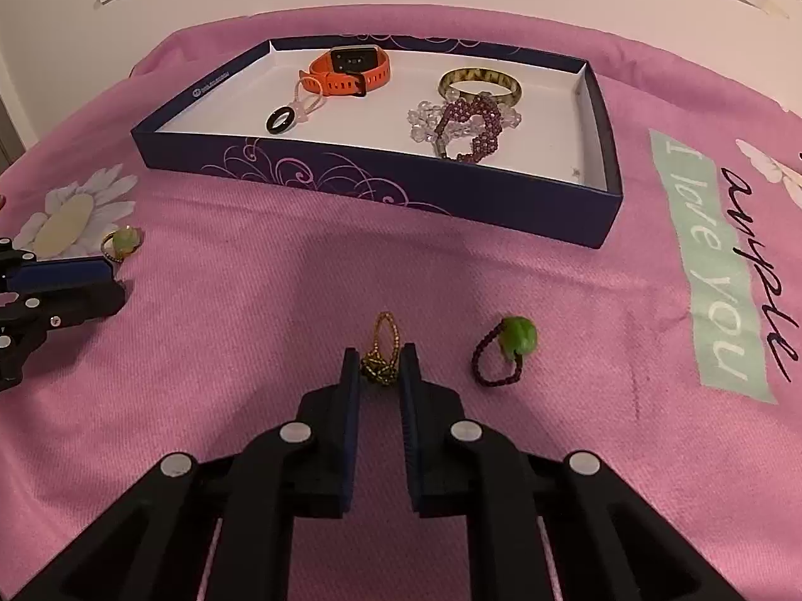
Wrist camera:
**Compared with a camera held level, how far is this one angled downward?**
around 54°

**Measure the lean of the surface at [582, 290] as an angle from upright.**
around 90°

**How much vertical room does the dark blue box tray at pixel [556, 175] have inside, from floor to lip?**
around 1.1 inches

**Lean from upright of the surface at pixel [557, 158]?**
around 90°

